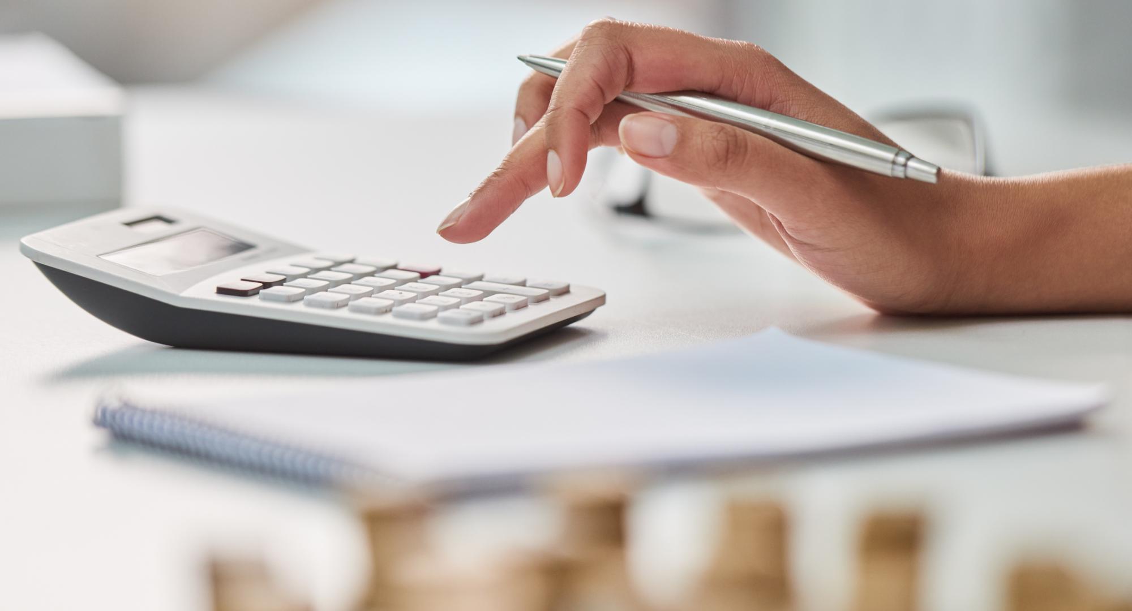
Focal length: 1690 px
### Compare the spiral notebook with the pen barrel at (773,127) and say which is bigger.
spiral notebook

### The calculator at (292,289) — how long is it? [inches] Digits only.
7.2

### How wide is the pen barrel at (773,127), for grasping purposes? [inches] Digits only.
0.3

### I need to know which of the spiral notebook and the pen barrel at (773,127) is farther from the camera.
pen barrel

